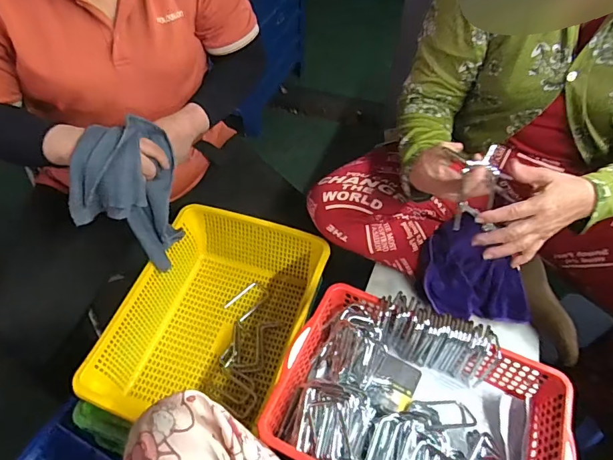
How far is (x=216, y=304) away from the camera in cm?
86.7

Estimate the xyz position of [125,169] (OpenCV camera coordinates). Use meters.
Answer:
(-0.262, -0.087, 0.626)

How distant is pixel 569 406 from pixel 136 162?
2.227 ft

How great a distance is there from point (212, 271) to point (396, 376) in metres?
0.427

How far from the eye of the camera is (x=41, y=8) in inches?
24.08

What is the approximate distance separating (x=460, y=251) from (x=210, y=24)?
57.6cm

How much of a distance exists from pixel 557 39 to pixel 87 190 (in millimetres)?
711

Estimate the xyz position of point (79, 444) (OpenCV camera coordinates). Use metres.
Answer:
(-0.374, 0.354, 0.717)

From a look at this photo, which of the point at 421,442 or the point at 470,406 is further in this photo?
the point at 470,406

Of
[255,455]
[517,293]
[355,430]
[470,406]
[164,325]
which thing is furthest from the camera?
[164,325]

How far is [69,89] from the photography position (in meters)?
0.662

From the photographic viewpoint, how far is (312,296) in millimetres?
748

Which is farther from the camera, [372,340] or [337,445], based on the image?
[372,340]

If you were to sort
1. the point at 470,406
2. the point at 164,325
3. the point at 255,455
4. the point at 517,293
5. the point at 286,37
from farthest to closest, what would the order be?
1. the point at 286,37
2. the point at 164,325
3. the point at 517,293
4. the point at 470,406
5. the point at 255,455

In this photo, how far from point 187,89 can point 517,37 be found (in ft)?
1.780

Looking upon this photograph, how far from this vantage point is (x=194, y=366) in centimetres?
79.0

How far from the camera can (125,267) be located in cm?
93.7

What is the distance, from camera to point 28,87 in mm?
669

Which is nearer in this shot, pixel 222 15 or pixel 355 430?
pixel 355 430

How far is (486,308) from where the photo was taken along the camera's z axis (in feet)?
2.479

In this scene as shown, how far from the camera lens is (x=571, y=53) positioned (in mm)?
618

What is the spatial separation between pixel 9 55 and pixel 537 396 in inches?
36.35

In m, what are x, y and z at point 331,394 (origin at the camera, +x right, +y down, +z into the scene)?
(0.034, 0.221, 0.581)
